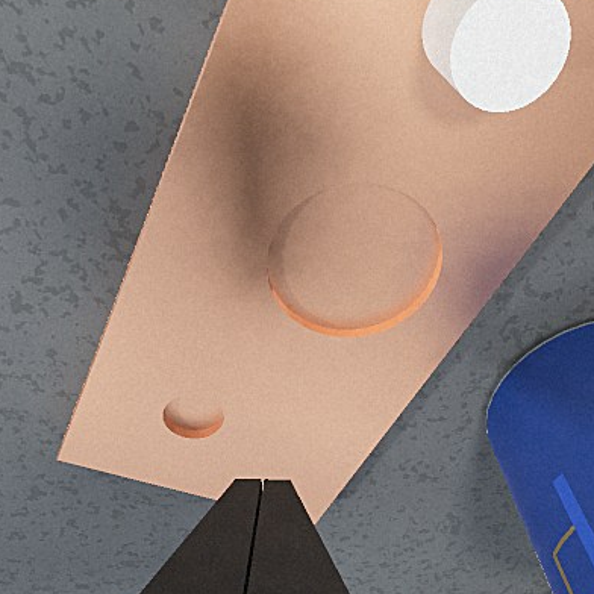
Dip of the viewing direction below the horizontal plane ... 57°
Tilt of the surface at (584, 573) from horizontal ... 90°
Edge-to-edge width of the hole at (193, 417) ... 2 cm
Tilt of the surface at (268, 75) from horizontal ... 0°
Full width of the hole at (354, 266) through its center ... 5 cm
